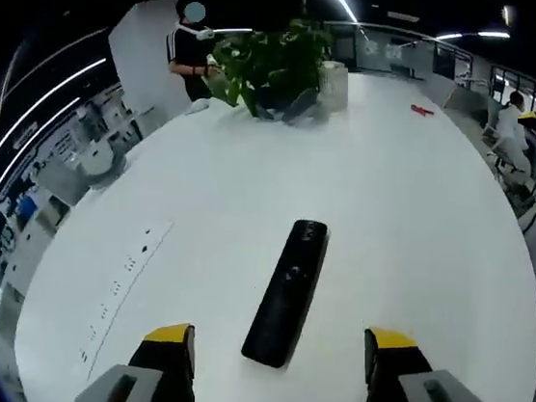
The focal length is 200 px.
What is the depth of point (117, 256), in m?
0.258
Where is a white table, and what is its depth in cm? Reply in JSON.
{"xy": [415, 230], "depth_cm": 21.7}
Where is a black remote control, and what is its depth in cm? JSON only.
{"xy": [285, 308], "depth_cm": 16.8}
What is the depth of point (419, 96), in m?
0.694
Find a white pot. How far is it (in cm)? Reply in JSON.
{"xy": [334, 81], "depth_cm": 43.9}
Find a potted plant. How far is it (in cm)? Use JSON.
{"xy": [271, 62], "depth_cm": 38.3}
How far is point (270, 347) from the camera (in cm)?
14.4
